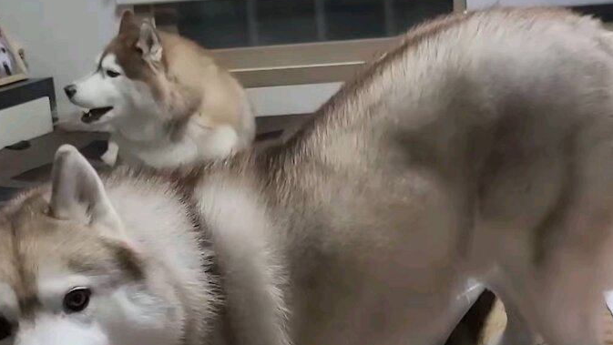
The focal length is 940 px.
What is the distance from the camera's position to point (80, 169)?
1.28 m

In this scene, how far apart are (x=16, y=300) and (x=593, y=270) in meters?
0.86

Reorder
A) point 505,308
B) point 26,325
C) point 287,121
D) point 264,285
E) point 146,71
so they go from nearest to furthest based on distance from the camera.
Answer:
point 26,325 → point 264,285 → point 505,308 → point 146,71 → point 287,121

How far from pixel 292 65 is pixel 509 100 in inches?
115

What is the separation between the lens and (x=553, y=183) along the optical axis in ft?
4.67

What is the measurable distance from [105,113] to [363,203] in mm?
2032

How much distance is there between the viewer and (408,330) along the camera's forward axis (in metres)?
1.51

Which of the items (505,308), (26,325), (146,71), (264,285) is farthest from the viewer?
(146,71)

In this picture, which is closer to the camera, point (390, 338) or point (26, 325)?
point (26, 325)

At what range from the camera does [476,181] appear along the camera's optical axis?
1.46m

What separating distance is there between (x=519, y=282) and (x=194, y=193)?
1.76 ft

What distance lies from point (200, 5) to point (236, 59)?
308 mm

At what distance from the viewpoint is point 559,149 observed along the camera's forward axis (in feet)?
4.65

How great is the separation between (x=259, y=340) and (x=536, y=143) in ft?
1.68

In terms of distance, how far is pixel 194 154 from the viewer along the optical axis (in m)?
3.22

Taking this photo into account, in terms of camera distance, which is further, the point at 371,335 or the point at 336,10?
the point at 336,10

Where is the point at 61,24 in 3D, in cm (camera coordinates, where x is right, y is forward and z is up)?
(-109, 429, 66)

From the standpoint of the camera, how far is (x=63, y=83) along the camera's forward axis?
170 inches

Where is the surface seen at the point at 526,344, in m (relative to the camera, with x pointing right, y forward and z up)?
(0.42, 1.78, -0.33)

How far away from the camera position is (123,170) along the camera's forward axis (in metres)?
1.52

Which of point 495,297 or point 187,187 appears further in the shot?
point 495,297

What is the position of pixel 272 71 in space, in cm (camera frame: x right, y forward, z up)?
(-15, 420, 45)

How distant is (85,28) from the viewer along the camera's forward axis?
4.27 meters
